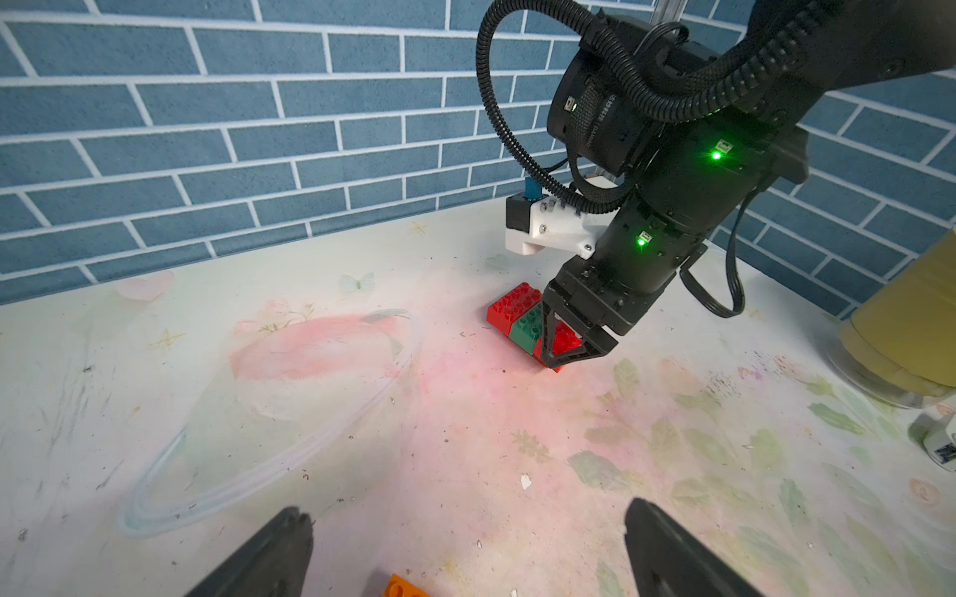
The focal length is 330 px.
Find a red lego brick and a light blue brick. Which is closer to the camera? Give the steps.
Red lego brick: pixel (516, 303), depth ≈ 36.0 cm
Light blue brick: pixel (121, 48), depth ≈ 29.3 cm
Depths: 29.3 < 36.0
Closer: light blue brick
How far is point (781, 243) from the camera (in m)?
0.54
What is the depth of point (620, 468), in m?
0.29
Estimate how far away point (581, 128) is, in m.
0.20
